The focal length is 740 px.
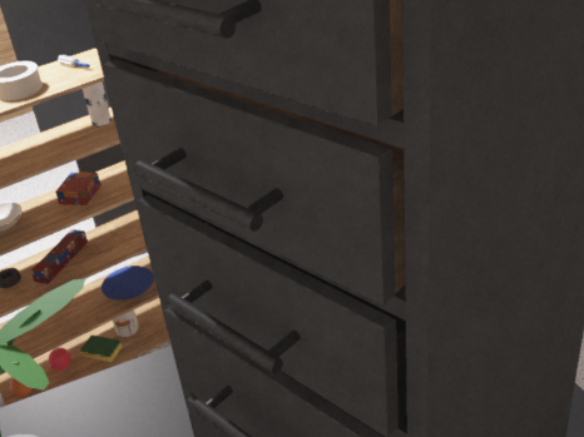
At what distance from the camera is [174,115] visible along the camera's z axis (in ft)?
1.602

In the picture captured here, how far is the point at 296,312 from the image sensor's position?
50.5 centimetres

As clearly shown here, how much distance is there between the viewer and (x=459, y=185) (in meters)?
0.405

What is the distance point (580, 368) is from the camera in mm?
2026

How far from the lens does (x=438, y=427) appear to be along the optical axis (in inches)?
19.76

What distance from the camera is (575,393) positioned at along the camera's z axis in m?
0.842
